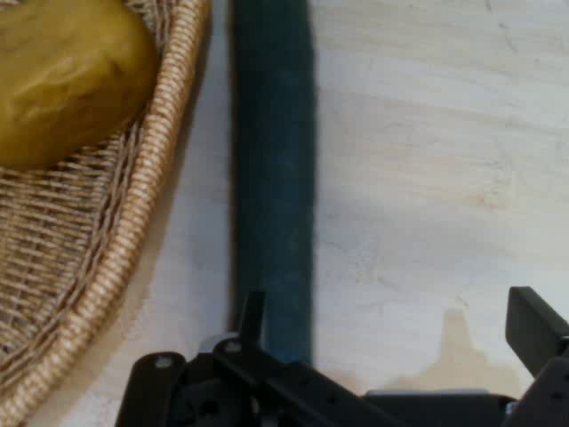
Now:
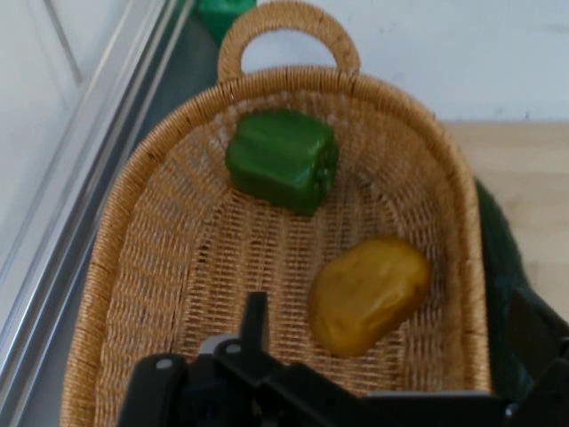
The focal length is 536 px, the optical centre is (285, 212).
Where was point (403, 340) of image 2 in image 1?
[109, 164]
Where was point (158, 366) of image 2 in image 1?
on the gripper
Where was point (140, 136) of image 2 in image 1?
out of view
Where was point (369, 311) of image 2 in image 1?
[25, 86]
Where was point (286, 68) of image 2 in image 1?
out of view
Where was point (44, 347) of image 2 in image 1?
out of view
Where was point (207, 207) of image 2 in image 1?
out of view
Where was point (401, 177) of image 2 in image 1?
out of view
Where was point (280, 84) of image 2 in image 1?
out of view
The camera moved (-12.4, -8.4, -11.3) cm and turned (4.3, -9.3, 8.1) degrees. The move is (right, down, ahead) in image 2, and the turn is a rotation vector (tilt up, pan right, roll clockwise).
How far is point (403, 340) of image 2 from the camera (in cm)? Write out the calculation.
Match in image 1: (109, 164)
Lens distortion: small
Without the rotation = (109, 164) rotated by (-4.3, 9.3, -8.1) degrees = (199, 224)
Disparity in x = 199 - 403 = -204 px
Pixels from centre = 199 - 285 = -86 px
Depth = (focal length * move right - pixels from centre * move ahead) / disparity = (536 * (-12.4) - (-86) * (-11.3)) / (-204) = (-6646.4 - 971.8) / (-204) = -7618.2 / (-204) = 37.3 cm
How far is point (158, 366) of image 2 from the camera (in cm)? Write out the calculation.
Match in image 1: it moves with the camera, so can't triangulate
Depth by eye ~ 12.2 cm
